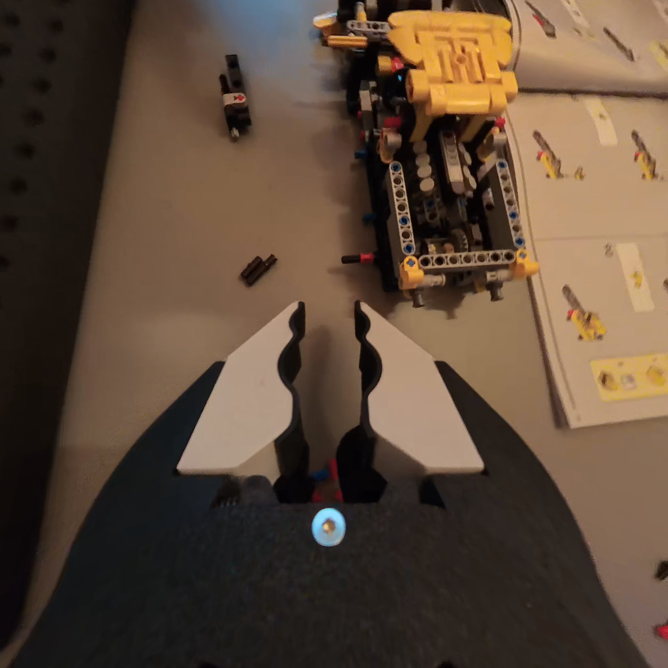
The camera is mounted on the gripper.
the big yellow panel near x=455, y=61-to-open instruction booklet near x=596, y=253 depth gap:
6.7 cm
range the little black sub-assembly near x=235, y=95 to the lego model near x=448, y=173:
14.5 cm
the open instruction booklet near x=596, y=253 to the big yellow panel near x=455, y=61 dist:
16.9 cm
